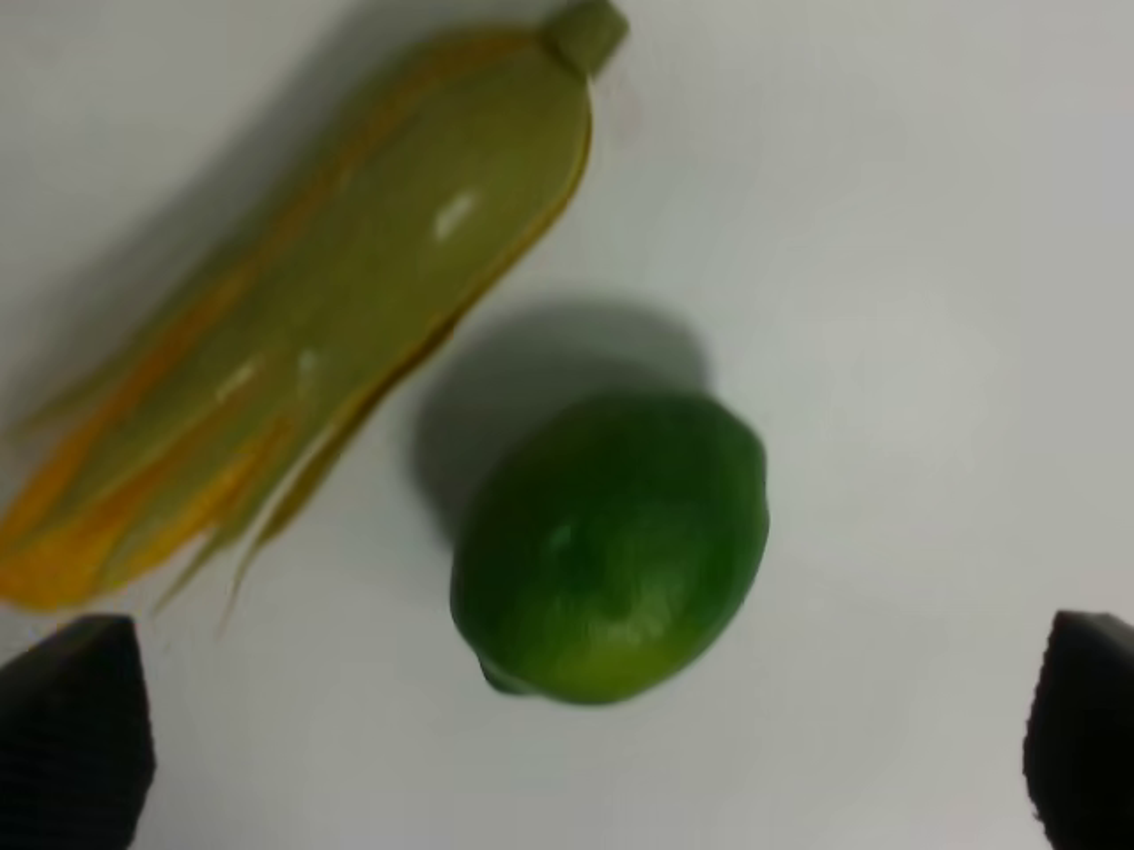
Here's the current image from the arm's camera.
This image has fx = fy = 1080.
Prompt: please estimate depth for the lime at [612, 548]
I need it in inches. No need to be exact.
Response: 9 inches

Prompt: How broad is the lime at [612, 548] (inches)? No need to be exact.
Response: 3 inches

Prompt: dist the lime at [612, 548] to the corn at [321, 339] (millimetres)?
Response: 74 millimetres

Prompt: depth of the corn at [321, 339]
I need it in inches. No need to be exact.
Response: 9 inches

